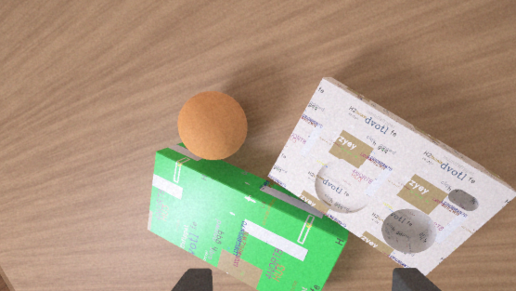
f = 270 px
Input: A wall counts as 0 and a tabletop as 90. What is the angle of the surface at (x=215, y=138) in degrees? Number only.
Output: 54
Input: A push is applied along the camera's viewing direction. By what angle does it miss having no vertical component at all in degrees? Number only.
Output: 63
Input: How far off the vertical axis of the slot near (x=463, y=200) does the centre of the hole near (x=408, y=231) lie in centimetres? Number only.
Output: 4.1
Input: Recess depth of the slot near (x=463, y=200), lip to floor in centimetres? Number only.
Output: 1.2
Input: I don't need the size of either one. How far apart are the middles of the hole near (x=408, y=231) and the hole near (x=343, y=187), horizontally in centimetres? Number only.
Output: 5.5
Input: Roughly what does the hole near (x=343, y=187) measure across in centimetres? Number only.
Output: 4.3
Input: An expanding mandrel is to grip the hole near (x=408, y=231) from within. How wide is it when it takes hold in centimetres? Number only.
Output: 3.6
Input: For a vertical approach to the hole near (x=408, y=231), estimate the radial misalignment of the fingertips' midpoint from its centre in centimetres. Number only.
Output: 5.6
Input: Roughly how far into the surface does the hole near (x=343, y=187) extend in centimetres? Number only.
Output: 0.4
